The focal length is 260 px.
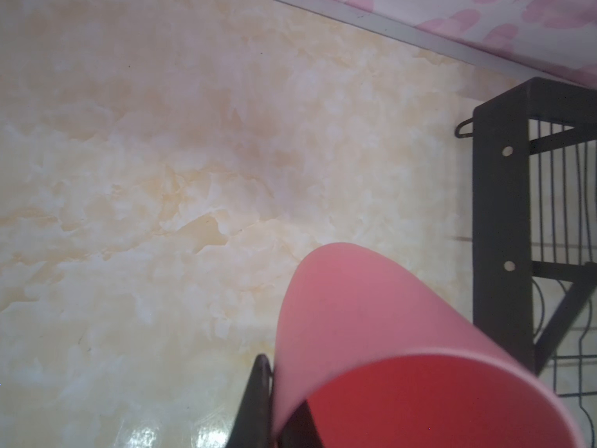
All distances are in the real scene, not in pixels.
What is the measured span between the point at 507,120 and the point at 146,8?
33.7 centimetres

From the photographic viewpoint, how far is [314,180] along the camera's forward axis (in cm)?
25.9

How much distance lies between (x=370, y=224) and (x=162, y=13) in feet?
0.878

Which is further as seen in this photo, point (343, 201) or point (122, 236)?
point (343, 201)

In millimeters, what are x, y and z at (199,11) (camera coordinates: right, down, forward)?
(-92, -184, 231)

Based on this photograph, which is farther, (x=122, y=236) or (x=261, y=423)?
(x=122, y=236)

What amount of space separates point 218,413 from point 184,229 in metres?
0.152

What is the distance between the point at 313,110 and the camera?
0.859ft

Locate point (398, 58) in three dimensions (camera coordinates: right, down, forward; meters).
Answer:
(0.106, -0.168, 0.294)

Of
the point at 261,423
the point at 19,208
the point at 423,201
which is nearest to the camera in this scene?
the point at 261,423

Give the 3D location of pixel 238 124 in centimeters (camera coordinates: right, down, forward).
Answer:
(-5.6, -8.7, 23.9)

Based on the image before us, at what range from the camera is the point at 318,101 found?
26.4 centimetres

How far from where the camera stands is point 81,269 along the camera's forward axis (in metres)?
0.195

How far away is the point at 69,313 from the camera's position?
19.1 centimetres

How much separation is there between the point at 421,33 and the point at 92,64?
1.127 ft

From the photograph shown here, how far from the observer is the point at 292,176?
25.2cm

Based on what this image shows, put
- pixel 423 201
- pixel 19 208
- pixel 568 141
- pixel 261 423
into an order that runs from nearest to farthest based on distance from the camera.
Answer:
pixel 261 423, pixel 19 208, pixel 568 141, pixel 423 201

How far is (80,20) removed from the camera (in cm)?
20.1

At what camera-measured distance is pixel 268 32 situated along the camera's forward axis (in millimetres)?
251

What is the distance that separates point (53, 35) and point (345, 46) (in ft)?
0.866

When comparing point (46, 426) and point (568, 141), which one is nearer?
point (46, 426)

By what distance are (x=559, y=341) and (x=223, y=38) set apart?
36.1cm

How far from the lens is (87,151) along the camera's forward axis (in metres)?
0.199
